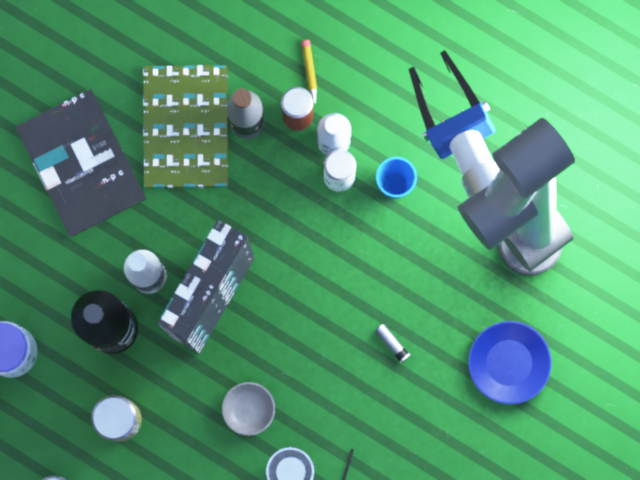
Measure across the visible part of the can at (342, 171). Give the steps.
Actual span ~ 5.0 cm
Opposite edges: (324, 171), (354, 171)
Span in pixels = 354 - 324 = 30 px
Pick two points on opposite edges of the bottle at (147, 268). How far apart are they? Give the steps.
Actual span ~ 5.8 cm
Opposite edges: (133, 283), (157, 259)
Span in pixels = sqrt((157 - 133)**2 + (283 - 259)**2) = 34 px
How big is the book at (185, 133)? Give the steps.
Actual span ~ 21.1 cm
Opposite edges: (185, 66), (185, 187)
Span in pixels = 187 - 66 = 121 px
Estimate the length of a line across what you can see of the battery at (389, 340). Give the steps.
Actual span ~ 7.0 cm
Opposite edges: (378, 327), (405, 358)
Span in pixels = sqrt((405 - 378)**2 + (358 - 327)**2) = 41 px
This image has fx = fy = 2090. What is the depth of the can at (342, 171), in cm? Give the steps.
Distance from the camera = focal length * actual span / span in pixels = 2090 * 5.0 / 30 = 348.3 cm
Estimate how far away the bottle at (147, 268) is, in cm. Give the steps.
Distance from the camera = focal length * actual span / span in pixels = 2090 * 5.8 / 34 = 356.5 cm
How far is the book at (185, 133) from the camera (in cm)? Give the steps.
Distance from the camera = focal length * actual span / span in pixels = 2090 * 21.1 / 121 = 364.5 cm
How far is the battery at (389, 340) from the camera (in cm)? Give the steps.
Distance from the camera = focal length * actual span / span in pixels = 2090 * 7.0 / 41 = 356.8 cm
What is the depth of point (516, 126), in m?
3.62
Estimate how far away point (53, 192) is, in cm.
359.3
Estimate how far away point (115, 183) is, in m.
3.60
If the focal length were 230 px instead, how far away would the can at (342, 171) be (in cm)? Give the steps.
Distance from the camera = focal length * actual span / span in pixels = 230 * 5.0 / 30 = 38.3 cm
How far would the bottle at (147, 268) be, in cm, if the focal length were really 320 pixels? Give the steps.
Distance from the camera = focal length * actual span / span in pixels = 320 * 5.8 / 34 = 54.6 cm
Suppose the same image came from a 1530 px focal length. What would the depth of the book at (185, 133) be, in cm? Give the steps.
Distance from the camera = focal length * actual span / span in pixels = 1530 * 21.1 / 121 = 266.8 cm
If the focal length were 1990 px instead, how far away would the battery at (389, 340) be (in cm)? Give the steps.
Distance from the camera = focal length * actual span / span in pixels = 1990 * 7.0 / 41 = 339.8 cm
